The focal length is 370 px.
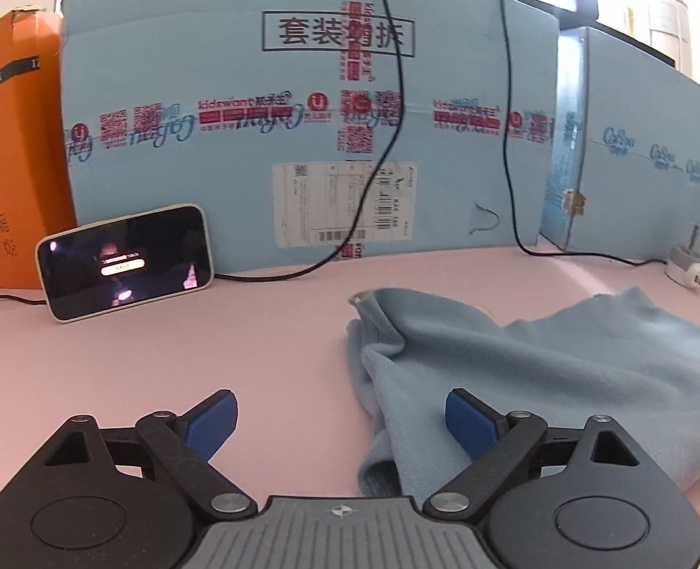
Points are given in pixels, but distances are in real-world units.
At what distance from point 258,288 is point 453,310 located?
160mm

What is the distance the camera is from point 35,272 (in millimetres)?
280

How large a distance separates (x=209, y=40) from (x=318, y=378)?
10.29 inches

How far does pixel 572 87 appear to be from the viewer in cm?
32.7

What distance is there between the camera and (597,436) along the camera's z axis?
76 mm

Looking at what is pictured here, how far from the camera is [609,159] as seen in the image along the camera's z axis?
34.3cm

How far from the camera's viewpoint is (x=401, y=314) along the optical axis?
0.21 meters

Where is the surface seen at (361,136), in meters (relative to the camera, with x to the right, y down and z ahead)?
(0.010, -0.126, 0.300)

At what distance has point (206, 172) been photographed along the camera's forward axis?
276 mm

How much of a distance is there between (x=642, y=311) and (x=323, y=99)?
0.33 metres

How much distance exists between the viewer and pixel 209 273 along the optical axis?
0.30 m

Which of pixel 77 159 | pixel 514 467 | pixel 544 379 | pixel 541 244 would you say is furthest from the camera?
pixel 541 244

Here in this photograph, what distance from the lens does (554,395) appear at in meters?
0.17

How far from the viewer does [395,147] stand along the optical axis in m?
0.31

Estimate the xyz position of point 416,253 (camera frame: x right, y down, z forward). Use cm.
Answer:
(6.5, -3.1, 36.2)

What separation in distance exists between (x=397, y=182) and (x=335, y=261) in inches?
3.61

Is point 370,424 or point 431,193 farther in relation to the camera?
point 431,193

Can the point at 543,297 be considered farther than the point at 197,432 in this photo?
Yes

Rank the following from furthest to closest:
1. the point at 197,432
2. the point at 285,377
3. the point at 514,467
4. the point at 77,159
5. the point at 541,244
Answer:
the point at 541,244, the point at 77,159, the point at 285,377, the point at 197,432, the point at 514,467

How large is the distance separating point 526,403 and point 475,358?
3.7 cm

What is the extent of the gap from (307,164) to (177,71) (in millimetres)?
135

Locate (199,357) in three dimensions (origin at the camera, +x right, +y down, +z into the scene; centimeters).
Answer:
(-9.4, 4.5, 21.7)

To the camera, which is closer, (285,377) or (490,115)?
(285,377)
